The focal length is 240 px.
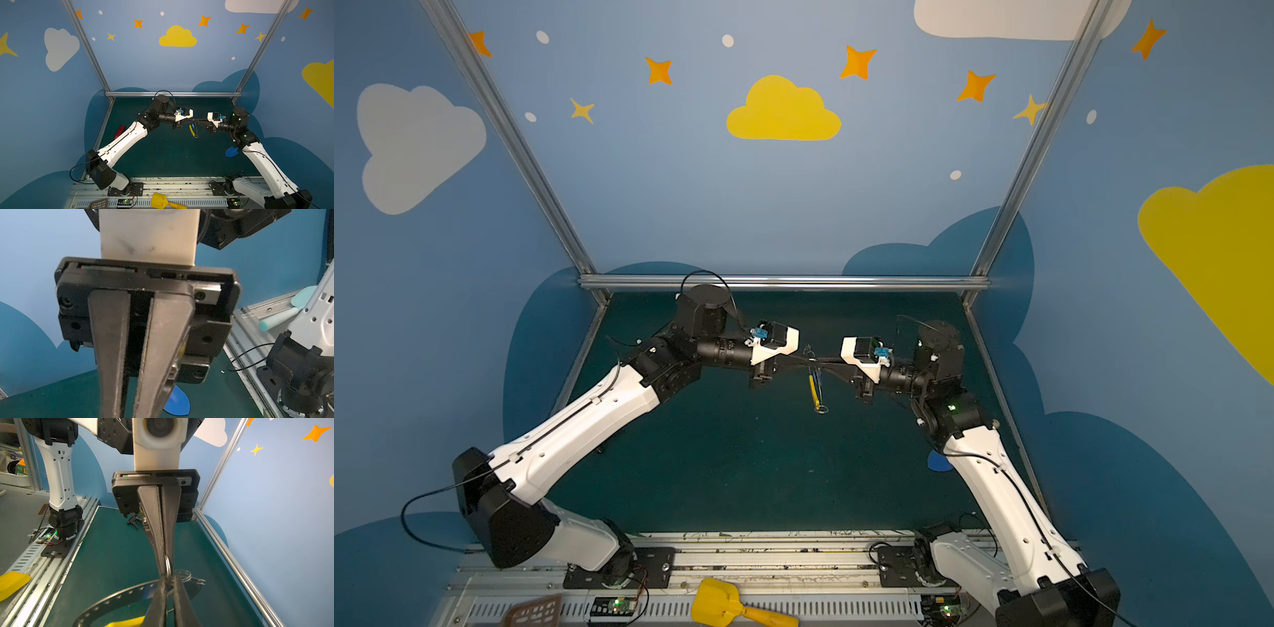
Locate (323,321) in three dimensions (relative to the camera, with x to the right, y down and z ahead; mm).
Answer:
(213, 15, 389)

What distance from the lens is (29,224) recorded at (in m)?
0.501

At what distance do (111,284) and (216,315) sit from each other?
6.1cm

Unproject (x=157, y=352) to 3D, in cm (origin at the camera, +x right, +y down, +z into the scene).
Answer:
(-0.5, 1.6, 10.5)

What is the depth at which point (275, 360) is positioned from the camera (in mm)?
438

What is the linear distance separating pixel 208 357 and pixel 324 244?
68.7 centimetres

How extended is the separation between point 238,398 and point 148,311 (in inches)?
18.08

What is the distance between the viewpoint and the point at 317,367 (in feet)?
1.301

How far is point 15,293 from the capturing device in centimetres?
55.6

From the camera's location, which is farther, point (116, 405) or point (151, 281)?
point (151, 281)

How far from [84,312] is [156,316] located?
4.3cm

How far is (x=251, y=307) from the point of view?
29.24 inches

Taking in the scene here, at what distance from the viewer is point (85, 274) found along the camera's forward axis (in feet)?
0.413

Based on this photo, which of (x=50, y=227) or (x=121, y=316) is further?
(x=50, y=227)

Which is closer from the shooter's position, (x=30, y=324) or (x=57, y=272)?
(x=57, y=272)

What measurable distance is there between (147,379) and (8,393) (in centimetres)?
79.2

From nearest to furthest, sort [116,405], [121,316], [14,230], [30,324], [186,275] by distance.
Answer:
1. [116,405]
2. [121,316]
3. [186,275]
4. [14,230]
5. [30,324]

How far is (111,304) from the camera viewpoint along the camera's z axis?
11.5 centimetres

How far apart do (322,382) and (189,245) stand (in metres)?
0.360

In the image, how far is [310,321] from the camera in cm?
40.2

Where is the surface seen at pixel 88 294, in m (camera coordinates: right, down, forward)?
(-0.041, -0.008, 0.122)

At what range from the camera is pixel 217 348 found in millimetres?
150

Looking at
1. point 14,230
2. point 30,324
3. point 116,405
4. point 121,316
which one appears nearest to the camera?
point 116,405
